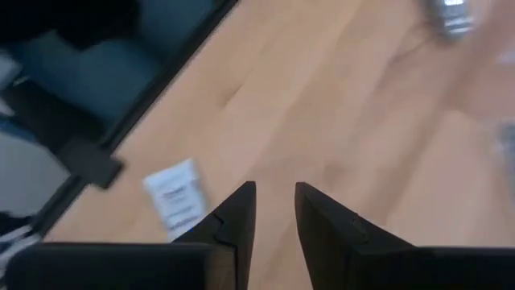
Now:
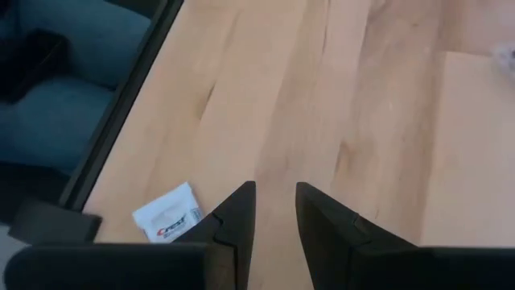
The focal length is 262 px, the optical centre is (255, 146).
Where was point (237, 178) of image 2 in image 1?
[237, 168]
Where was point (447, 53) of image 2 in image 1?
[449, 113]
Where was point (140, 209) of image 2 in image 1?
[154, 169]
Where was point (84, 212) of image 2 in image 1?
[111, 157]
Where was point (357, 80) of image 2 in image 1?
[362, 113]
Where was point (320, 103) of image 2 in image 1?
[324, 124]
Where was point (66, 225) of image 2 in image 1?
[95, 166]
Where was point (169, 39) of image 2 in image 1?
[215, 34]
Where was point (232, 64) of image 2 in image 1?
[260, 70]
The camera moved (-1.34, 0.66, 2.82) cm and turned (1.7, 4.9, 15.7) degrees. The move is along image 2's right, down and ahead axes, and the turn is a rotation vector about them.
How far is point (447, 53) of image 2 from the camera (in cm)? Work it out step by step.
Match in image 1: (449, 113)
Lens distortion: small
Corrected for the turn = (449, 113) rotated by (-1.7, -4.9, -15.7) degrees = (402, 77)
Disparity in x = 402 − 447 = -45 px
Pixels from centre = 402 − 255 = 147 px
Depth = (focal length × move right − pixels from centre × move ahead) / disparity = (262 × (-1.34) − 147 × 2.82) / (-45) = (-351.08 − 414.54) / (-45) = -765.62 / (-45) = 17.0 cm
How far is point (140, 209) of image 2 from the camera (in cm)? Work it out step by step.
Match in image 1: (154, 169)
Lens distortion: small
Corrected for the turn = (154, 169) rotated by (-1.7, -4.9, -15.7) degrees = (139, 208)
Disparity in x = 139 − 140 = -1 px, too small to triangulate
Depth by eye ≈ 16.1 cm
